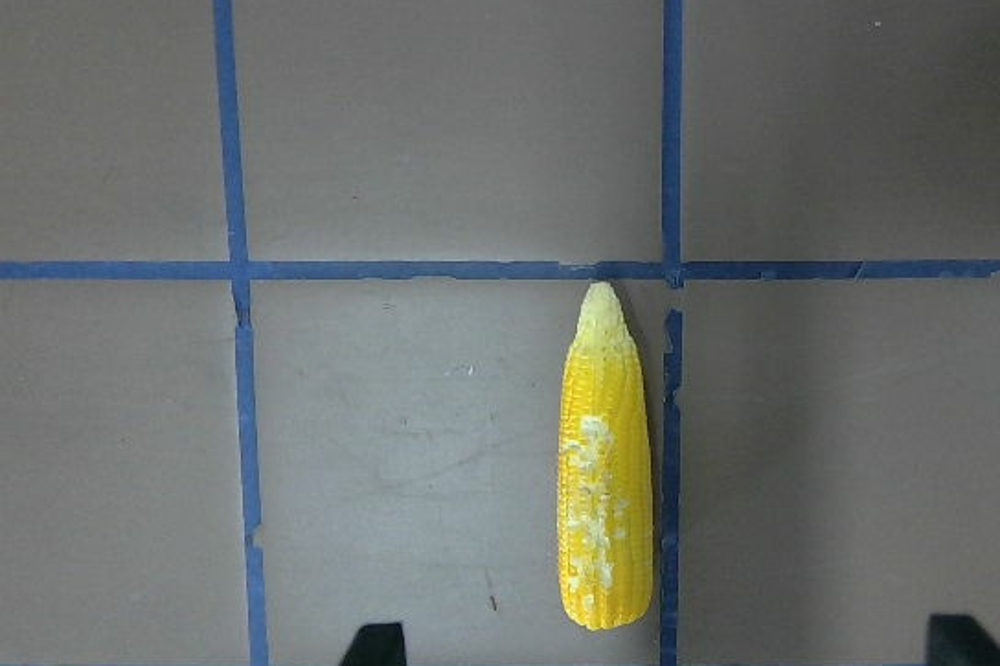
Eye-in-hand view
need width of the corn
I need it in millimetres. Roughly is fine. Reply in plain English. -> The true width of the corn is 49mm.
Estimate the camera's range to the corn. I need it in millimetres. Roughly is fine. Reply in plain English. -> The distance from the camera to the corn comes out to 443mm.
Sanity check: how long is the corn really? I need it in millimetres. Roughly is fine. Reply in plain English. -> Physically, the corn is about 182mm in length.
